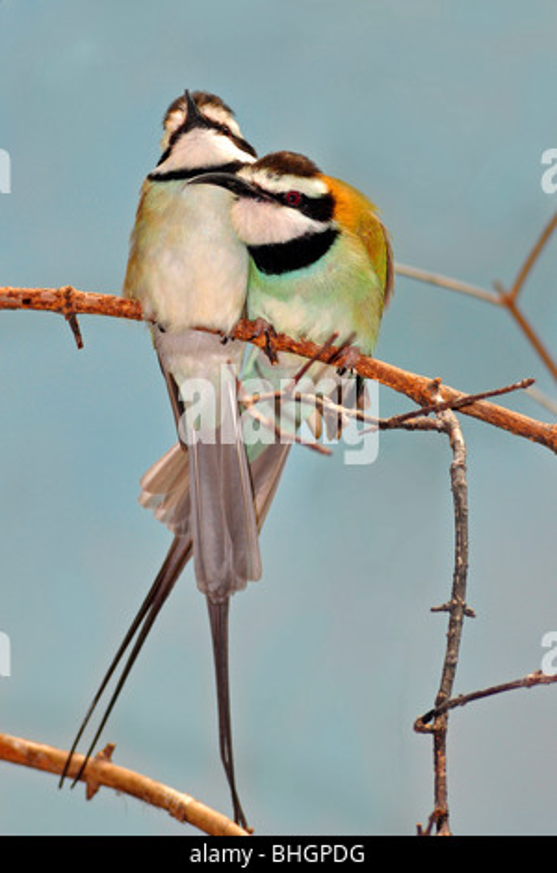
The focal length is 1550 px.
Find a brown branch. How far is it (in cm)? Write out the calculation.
Position in the image: (455, 621)
Opposite edges: (440, 833), (455, 416)
Span in pixels = √((455 − 440)² + (833 − 416)²) = 417 px
Real span ≈ 17.0 cm
Distance = focal length × real span / span in pixels = 1550 × 17.0 / 417 = 63.2 cm
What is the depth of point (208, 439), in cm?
80.3
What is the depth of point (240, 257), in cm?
77.9
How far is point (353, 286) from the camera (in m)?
0.790
